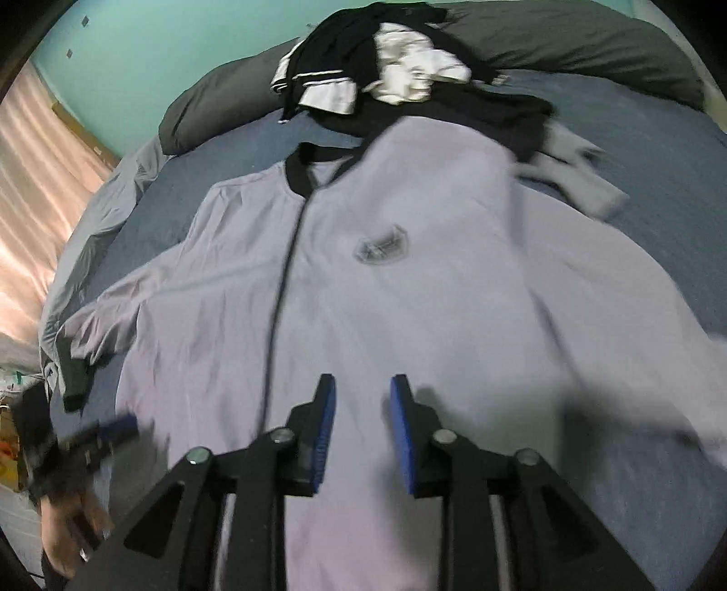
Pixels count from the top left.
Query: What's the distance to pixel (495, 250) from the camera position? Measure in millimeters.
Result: 173 millimeters
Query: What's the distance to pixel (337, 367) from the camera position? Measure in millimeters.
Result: 204 millimeters
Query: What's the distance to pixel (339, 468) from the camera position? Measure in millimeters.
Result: 168 millimeters
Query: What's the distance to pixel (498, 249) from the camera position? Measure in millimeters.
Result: 173 millimeters
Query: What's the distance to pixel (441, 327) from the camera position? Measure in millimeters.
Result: 172 millimeters
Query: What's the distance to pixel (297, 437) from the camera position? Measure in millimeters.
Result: 81 millimeters
